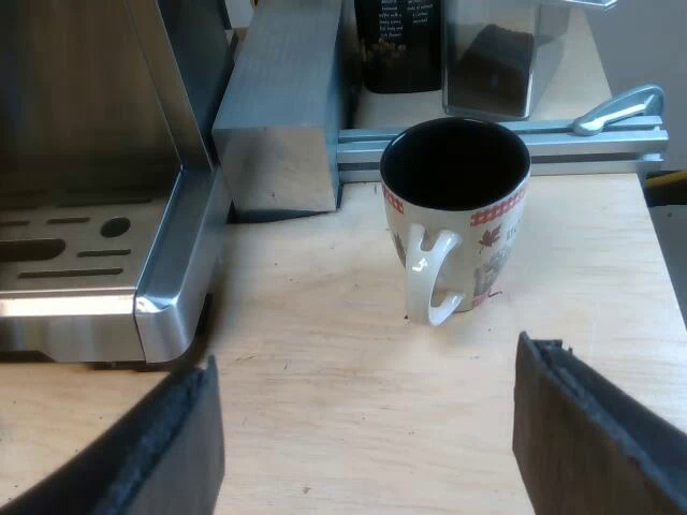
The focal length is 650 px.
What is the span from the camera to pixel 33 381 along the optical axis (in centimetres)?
41.7

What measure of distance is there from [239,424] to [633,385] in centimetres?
22.3

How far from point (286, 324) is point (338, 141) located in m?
0.16

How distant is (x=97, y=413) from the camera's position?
395 millimetres

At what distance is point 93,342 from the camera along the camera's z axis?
38.5 centimetres

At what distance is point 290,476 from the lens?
1.155ft

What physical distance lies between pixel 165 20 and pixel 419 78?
25.5 centimetres

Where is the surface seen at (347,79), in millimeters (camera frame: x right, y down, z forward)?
(-5, -163, 566)

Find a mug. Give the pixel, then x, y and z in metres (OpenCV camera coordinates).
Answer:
(483,247), at (0.072, -0.012, 0.360)

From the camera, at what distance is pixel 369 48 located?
0.57 metres

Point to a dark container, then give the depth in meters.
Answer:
[397, 44], 0.562 meters

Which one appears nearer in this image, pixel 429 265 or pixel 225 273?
pixel 429 265

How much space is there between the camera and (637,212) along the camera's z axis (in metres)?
0.46

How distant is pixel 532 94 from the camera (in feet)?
1.75

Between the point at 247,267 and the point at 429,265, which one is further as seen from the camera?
the point at 247,267

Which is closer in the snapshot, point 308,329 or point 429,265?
point 429,265

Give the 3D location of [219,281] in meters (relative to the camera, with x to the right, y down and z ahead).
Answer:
(-0.094, 0.009, 0.462)

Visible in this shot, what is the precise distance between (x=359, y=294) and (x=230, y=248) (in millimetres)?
110

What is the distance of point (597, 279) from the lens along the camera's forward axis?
0.42 meters
